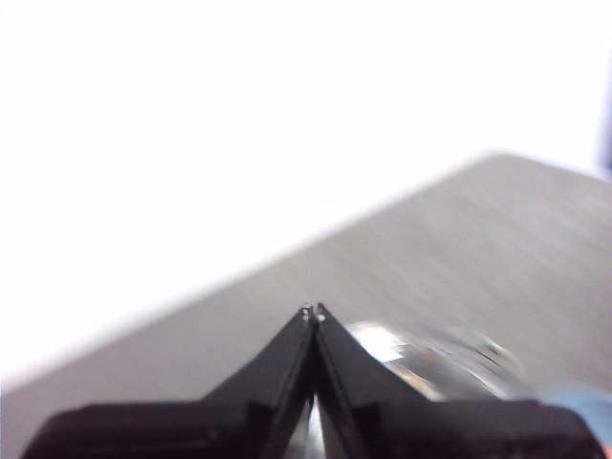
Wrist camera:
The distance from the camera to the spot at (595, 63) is 122.4 cm.
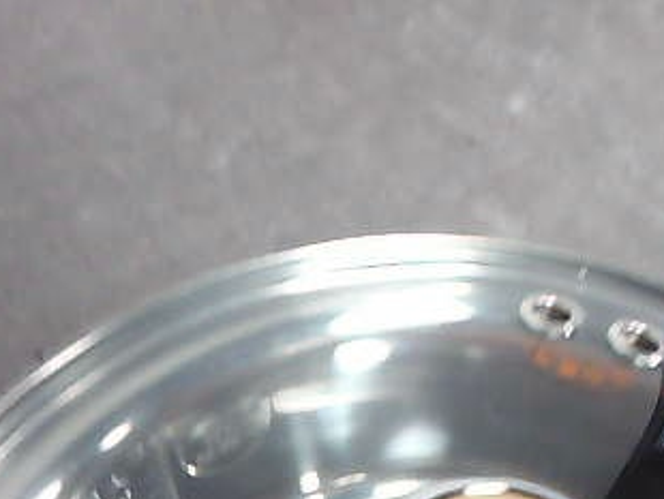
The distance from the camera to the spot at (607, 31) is 54.6 cm.
